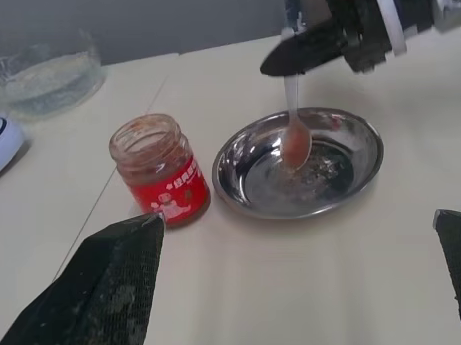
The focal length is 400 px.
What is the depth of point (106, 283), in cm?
6.6
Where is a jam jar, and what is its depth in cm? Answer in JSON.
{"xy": [151, 151], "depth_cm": 27.9}
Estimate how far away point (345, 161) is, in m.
0.33
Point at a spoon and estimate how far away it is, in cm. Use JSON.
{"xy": [295, 139], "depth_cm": 34.0}
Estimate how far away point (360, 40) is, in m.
0.28
